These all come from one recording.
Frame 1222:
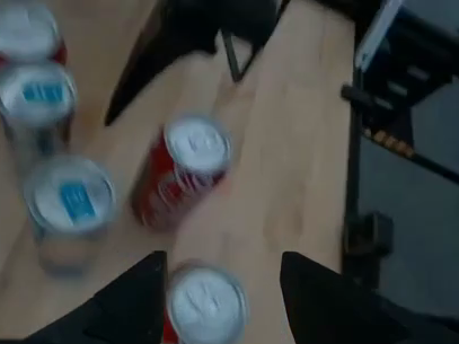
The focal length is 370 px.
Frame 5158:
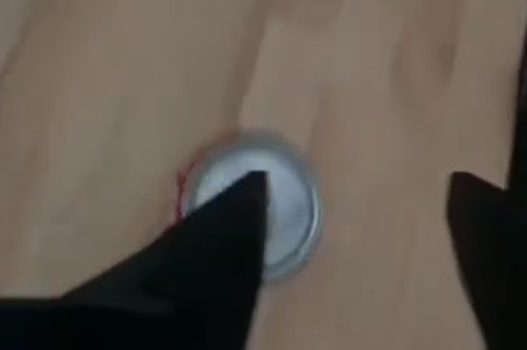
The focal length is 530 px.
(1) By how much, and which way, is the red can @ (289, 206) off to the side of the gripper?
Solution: Around 0.8 in left.
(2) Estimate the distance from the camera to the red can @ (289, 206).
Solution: Estimated at 8.1 in.
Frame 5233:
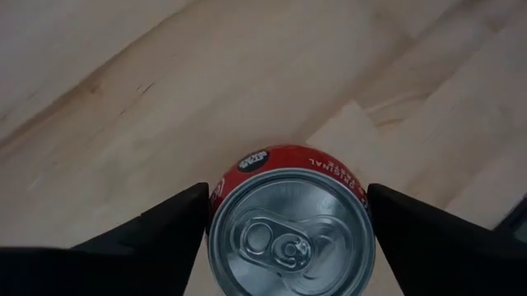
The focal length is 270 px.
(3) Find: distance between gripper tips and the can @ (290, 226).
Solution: Close to 0.8 in.
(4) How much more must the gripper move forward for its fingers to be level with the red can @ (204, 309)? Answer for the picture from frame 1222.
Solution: About 3.8 in.
